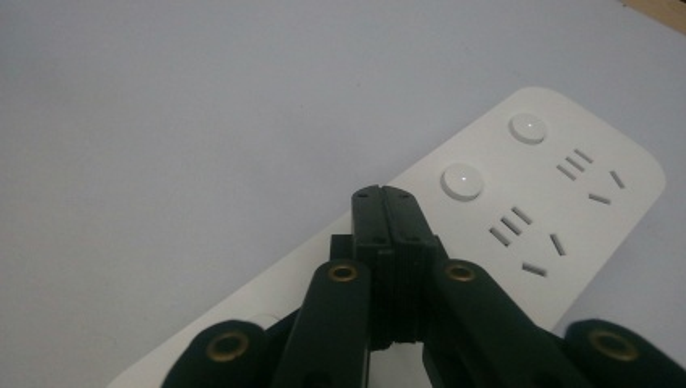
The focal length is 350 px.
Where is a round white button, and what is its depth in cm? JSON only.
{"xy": [461, 181], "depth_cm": 12.6}
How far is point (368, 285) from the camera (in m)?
0.064
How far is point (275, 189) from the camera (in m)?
0.159
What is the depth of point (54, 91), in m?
0.182
